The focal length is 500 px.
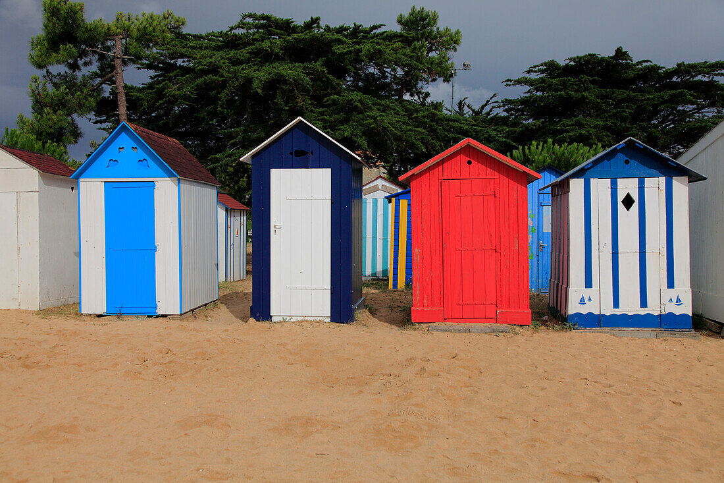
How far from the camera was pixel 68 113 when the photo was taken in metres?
19.8

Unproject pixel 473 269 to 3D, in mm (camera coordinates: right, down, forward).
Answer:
(1798, 445, 8086)

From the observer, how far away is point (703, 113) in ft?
84.3

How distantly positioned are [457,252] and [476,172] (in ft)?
4.35

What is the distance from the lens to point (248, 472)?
3531 millimetres

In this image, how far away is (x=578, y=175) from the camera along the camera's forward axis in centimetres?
807

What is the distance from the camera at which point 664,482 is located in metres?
3.41

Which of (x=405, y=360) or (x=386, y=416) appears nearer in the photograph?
(x=386, y=416)

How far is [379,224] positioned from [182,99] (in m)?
9.89

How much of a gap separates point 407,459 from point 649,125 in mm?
26867

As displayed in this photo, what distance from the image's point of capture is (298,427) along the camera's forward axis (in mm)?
4363

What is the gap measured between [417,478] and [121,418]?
276cm

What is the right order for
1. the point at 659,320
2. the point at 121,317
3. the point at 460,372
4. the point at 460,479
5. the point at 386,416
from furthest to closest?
the point at 121,317, the point at 659,320, the point at 460,372, the point at 386,416, the point at 460,479

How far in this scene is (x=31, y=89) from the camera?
19516 millimetres

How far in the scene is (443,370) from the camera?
5914 millimetres

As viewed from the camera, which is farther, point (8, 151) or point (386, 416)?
point (8, 151)

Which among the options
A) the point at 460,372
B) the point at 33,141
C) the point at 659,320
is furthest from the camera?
the point at 33,141

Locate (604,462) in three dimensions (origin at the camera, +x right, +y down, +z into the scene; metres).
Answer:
(1.79, 1.63, 3.70)

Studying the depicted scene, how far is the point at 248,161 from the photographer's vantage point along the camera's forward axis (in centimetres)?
896

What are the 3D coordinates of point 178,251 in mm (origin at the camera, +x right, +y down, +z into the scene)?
(-3314, 178, 9039)

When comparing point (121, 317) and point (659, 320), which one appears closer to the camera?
point (659, 320)

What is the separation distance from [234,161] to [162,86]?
4.54 m

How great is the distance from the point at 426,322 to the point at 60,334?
5.66 meters
